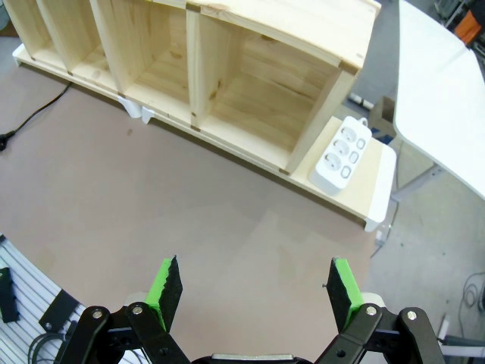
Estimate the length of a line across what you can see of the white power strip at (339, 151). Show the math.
Real size ≈ 7.0 cm
Opposite edges: (328, 144), (358, 163)
Size in the image = √((358 − 328)² + (163 − 144)²) = 36 px
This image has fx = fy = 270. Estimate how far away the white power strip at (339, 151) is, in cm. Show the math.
Distance from the camera = focal length × real size ÷ size in the image = 270 × 7.0 ÷ 36 = 52.5 cm
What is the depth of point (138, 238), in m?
0.490
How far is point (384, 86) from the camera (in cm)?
202.4
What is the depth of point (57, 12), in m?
0.391
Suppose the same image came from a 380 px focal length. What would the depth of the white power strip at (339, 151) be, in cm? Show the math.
Distance from the camera = focal length × real size ÷ size in the image = 380 × 7.0 ÷ 36 = 73.9 cm
